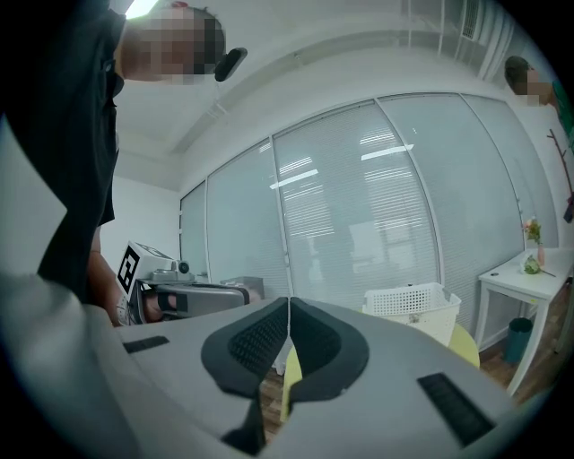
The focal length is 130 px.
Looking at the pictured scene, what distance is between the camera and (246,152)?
1.39 metres

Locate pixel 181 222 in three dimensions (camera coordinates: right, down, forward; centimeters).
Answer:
(-184.8, -12.3, 199.8)

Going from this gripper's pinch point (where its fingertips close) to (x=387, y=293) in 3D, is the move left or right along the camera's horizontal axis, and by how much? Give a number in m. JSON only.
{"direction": "right", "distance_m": 0.479}

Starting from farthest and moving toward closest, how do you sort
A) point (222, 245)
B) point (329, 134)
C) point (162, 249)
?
point (162, 249) → point (222, 245) → point (329, 134)

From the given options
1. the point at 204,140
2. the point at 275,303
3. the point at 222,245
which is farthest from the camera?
the point at 204,140

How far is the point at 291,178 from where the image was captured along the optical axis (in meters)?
1.12

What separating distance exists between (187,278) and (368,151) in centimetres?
123.8

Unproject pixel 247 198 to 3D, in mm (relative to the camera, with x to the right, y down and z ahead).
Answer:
(-402, -312, 1303)

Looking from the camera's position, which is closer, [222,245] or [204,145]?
[222,245]

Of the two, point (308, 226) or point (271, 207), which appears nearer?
point (308, 226)

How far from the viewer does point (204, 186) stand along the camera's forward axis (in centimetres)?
170.7

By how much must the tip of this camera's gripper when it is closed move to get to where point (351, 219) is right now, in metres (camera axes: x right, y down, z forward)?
(0.448, -0.128, 0.797)

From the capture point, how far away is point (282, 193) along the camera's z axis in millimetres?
1148

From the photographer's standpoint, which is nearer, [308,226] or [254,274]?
[308,226]

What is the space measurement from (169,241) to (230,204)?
1.47 m

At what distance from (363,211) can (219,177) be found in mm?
1648

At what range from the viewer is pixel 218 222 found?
1.48 metres

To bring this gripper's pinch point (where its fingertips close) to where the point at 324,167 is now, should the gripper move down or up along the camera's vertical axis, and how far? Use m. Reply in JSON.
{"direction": "up", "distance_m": 0.554}

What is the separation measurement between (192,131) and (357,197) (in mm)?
2871

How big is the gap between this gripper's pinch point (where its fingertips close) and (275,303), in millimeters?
10

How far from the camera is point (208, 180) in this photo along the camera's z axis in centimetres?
166.9

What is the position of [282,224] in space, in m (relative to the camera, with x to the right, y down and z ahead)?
(-0.052, -0.043, 1.105)

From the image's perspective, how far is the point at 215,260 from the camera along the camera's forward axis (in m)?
1.45

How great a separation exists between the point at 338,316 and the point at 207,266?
179.3cm

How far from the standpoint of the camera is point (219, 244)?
1440mm

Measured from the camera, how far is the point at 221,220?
1452 millimetres

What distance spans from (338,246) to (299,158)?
811 mm
